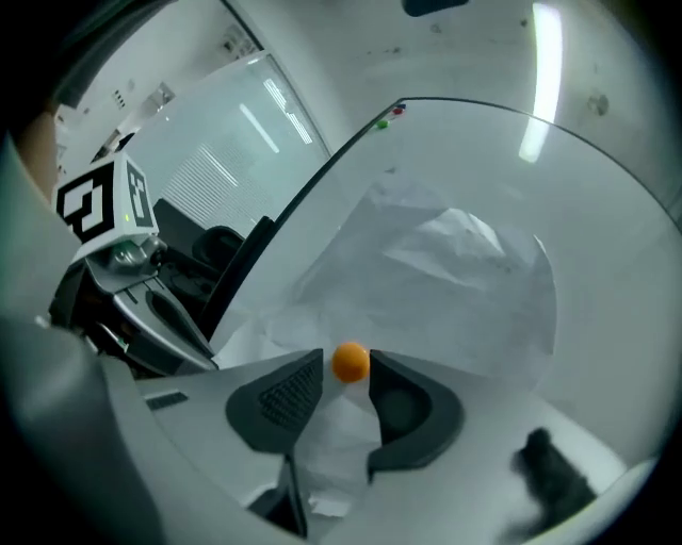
How far away from the viewer does the spot seen at (351, 362) sit (centimetres)?
The camera is 11.2 cm from the spot seen at (351, 362).
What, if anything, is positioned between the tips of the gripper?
A small, round orange object is positioned between the gripper's tips.
How far is pixel (328, 142) to the spot seen at (351, 362) (centimetres)?
Close to 204.2 cm.
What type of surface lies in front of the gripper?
A smooth white tabletop
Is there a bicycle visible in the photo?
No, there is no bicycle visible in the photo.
Is pixel (441, 267) nearer than 9 cm to the camera or not? (yes/no)
No.
